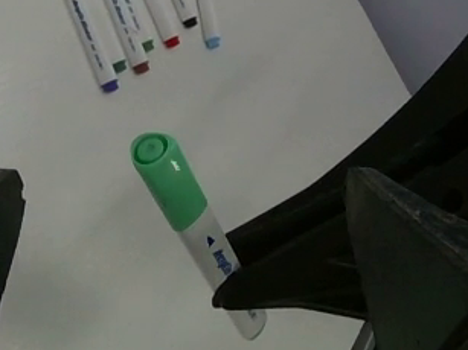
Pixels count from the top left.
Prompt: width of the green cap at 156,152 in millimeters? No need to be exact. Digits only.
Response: 12

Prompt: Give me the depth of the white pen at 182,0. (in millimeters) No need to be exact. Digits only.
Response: 517

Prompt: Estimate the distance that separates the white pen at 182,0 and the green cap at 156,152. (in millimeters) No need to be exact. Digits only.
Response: 380

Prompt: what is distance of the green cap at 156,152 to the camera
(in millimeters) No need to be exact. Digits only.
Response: 152

